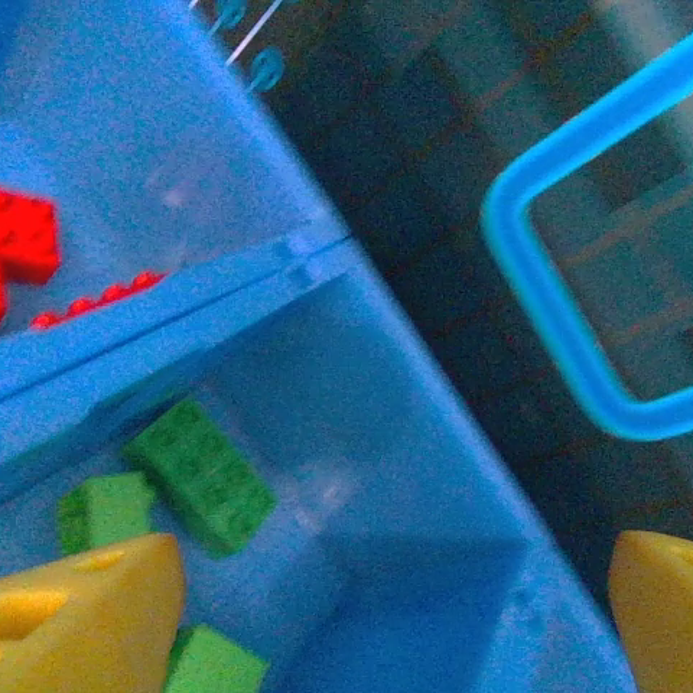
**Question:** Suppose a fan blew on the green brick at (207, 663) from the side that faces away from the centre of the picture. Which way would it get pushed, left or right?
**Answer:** Right

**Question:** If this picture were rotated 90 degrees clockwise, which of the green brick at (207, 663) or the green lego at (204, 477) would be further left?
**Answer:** The green brick

